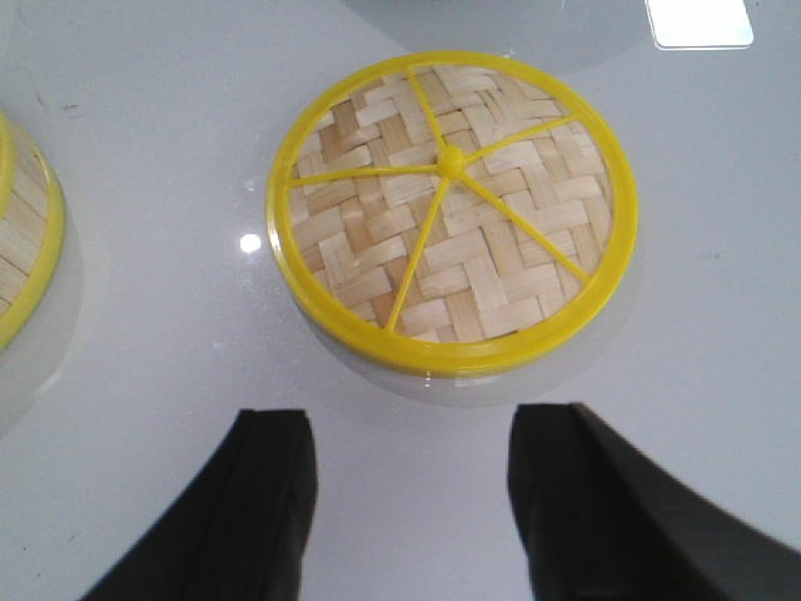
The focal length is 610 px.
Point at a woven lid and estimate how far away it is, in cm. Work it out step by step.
Location: (452, 213)
Endpoints: (267, 214), (637, 214)
Size in pixels = 637 - 267 = 370 px
True size ≈ 21.7 cm
Distance = focal length × true size / size in pixels = 610 × 21.7 / 370 = 35.8 cm
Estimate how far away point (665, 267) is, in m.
0.366
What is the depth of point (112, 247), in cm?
37.9
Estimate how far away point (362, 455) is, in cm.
32.2
